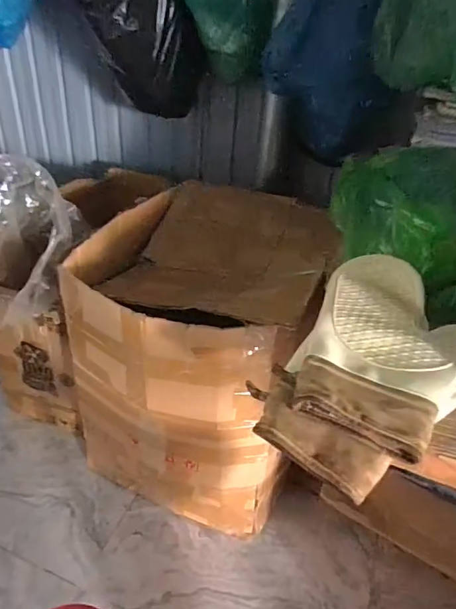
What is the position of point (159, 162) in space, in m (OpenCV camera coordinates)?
(-0.208, -0.432, 1.368)

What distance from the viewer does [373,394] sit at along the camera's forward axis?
448 millimetres

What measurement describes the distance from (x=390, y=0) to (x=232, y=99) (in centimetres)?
45.5

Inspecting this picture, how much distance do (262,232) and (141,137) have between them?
0.575 meters

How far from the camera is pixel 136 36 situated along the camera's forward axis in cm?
94.2

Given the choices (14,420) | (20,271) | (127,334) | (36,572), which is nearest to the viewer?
(127,334)

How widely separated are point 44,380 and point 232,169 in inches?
29.77

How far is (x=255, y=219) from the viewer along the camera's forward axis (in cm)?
105.5

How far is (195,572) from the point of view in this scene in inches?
34.18

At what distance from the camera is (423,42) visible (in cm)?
78.6

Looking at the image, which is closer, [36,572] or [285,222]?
[36,572]

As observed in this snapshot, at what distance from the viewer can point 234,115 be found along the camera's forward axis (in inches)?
46.75

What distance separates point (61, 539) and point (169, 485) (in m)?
0.242

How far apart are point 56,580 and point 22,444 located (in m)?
0.364

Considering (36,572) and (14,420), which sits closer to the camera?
(36,572)

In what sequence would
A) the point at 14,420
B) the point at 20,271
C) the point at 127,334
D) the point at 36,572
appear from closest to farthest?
the point at 127,334 → the point at 36,572 → the point at 20,271 → the point at 14,420

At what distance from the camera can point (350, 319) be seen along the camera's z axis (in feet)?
1.782

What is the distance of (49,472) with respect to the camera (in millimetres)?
1033

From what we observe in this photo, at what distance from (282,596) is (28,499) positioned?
0.566 meters

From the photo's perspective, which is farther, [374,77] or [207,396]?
[374,77]

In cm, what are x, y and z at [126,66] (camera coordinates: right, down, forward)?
(-22.6, -53.2, 100.4)

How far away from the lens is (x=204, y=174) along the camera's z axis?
1.324m

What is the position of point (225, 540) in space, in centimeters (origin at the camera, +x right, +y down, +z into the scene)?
(-0.6, 49.1, 93.8)
